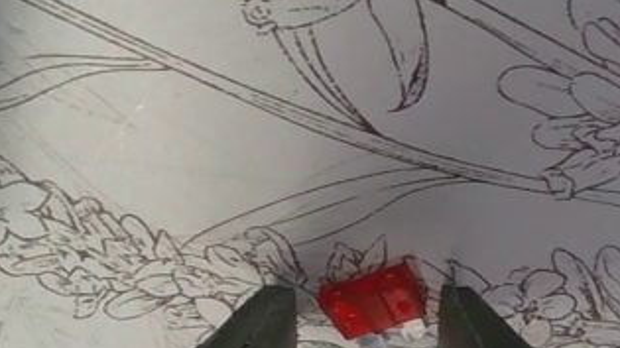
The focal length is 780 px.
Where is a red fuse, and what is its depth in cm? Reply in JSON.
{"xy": [374, 305], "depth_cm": 14.9}
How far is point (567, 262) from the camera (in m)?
0.15
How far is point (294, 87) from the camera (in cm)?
12.5
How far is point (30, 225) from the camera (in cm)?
13.9
